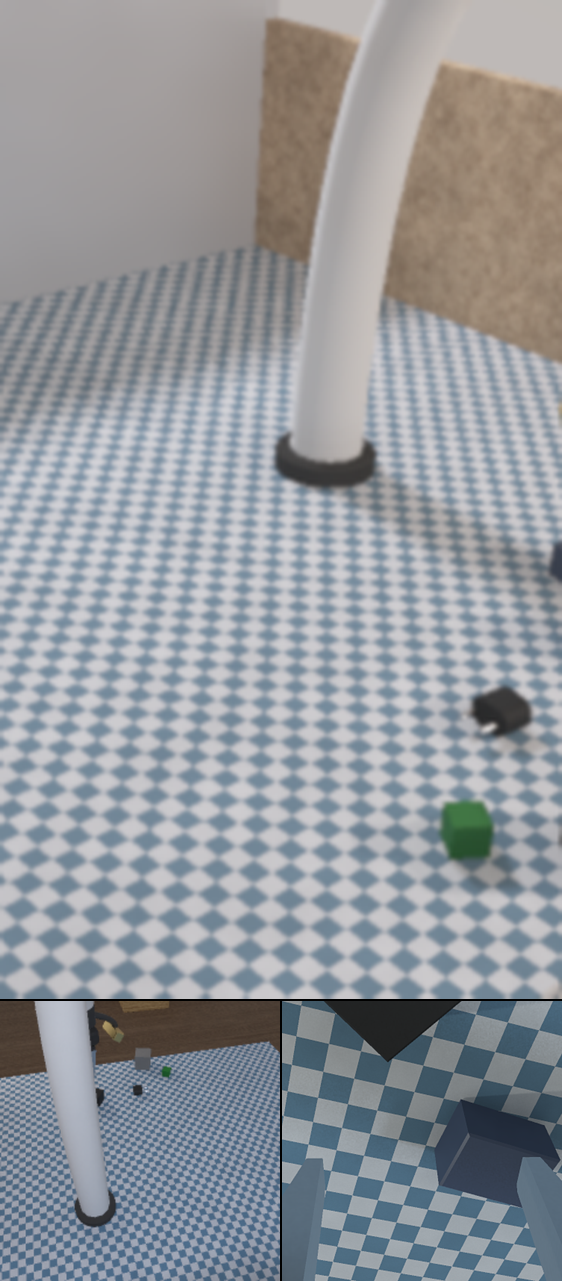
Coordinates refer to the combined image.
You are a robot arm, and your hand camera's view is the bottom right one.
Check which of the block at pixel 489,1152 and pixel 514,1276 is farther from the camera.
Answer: That would be pixel 514,1276.
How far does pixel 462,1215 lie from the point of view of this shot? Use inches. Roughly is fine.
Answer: Close to 11 inches.
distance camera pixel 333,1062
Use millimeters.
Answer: Around 220 millimeters.
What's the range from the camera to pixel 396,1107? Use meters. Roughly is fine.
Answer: About 0.24 meters.
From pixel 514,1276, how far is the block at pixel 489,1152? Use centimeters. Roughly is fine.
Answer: ~14 centimeters
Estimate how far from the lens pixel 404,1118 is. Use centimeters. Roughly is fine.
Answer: The depth is 24 centimeters.
